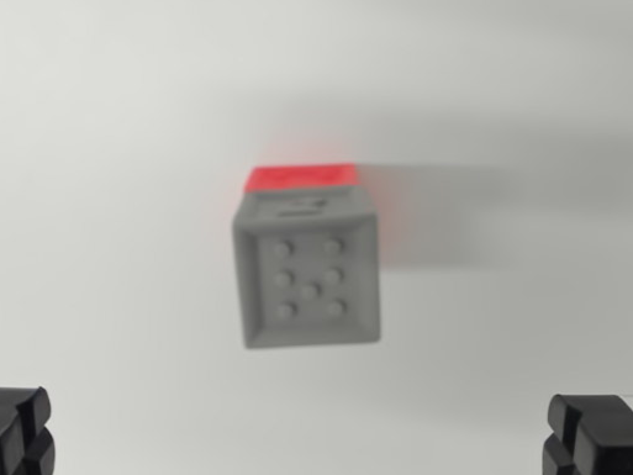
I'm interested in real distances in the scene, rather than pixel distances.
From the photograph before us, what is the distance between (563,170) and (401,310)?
0.115 metres

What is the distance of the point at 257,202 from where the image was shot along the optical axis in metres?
0.261

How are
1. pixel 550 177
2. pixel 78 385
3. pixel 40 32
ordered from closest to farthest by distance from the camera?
1. pixel 40 32
2. pixel 550 177
3. pixel 78 385

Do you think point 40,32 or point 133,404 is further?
point 133,404

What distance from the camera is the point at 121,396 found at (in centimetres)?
37.0

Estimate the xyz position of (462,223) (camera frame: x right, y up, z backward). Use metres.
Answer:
(0.080, 0.007, -0.344)

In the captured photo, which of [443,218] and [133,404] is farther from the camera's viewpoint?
[133,404]

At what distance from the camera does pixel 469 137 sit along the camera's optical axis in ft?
1.086

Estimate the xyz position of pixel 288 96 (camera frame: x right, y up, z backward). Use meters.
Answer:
(-0.015, 0.073, -0.325)

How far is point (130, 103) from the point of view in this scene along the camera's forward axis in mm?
324

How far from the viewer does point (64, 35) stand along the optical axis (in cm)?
31.5

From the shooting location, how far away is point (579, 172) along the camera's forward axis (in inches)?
13.25

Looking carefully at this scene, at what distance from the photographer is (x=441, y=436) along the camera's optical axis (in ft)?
1.245

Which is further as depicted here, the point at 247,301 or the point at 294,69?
the point at 294,69

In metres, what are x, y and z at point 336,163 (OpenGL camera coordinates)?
(0.011, 0.040, -0.334)

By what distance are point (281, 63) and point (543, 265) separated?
7.12 inches

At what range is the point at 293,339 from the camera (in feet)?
0.805

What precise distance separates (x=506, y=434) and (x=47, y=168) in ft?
1.001

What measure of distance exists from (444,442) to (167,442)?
16.9 centimetres

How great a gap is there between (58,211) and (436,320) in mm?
218

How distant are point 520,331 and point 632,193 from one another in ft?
0.316

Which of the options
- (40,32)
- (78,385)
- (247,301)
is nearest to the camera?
(247,301)

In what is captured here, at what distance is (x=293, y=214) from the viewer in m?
0.243
